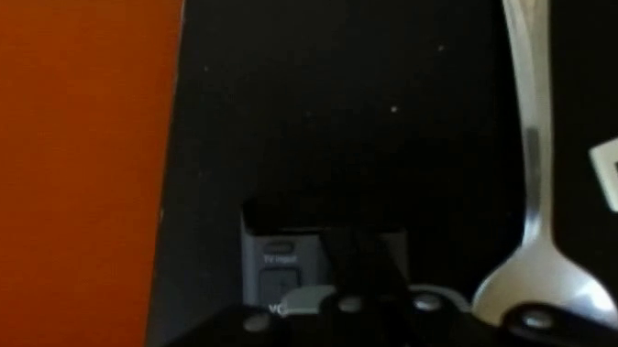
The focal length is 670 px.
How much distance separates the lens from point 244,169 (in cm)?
19.4

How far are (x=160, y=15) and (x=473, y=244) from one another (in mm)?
490

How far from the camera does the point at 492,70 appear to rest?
194 mm

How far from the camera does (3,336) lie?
2.080 ft

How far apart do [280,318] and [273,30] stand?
9.7 centimetres

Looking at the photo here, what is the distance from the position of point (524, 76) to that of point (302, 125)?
6.1cm

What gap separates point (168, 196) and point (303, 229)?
4.2cm

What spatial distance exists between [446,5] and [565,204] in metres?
0.064

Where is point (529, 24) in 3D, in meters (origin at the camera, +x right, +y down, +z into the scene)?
(0.058, -0.040, 0.190)

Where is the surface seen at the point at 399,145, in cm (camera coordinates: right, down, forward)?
(2.5, -0.8, 19.4)

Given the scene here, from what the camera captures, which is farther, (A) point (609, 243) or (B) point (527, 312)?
(A) point (609, 243)

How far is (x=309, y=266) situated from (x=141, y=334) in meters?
0.506

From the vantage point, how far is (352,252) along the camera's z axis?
6.17 inches

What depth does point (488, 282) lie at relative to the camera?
190 millimetres

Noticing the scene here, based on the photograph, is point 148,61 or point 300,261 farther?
point 148,61

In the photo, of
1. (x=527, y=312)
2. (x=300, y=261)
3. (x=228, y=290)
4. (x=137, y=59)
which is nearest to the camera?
(x=527, y=312)

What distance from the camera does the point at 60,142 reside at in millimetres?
623

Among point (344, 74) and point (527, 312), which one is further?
point (344, 74)

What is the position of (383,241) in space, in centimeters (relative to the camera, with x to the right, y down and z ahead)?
(1.8, 1.7, 16.6)

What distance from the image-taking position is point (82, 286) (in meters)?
0.632

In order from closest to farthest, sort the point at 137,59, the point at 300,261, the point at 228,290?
the point at 300,261, the point at 228,290, the point at 137,59

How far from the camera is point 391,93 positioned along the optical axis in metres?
0.194

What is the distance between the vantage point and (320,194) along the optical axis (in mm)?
195
